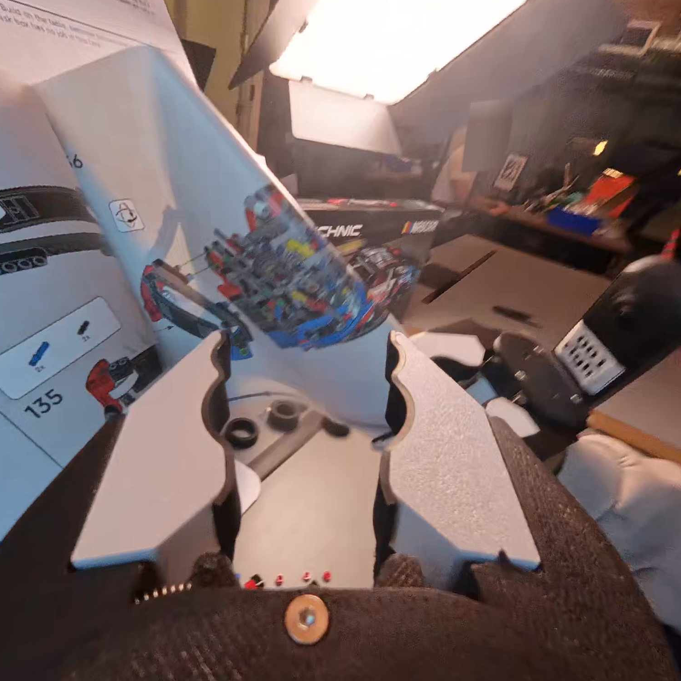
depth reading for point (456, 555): 0.06 m
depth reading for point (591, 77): 5.15 m
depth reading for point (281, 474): 0.42 m
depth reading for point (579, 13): 0.40 m
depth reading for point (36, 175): 0.16 m
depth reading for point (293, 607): 0.05 m
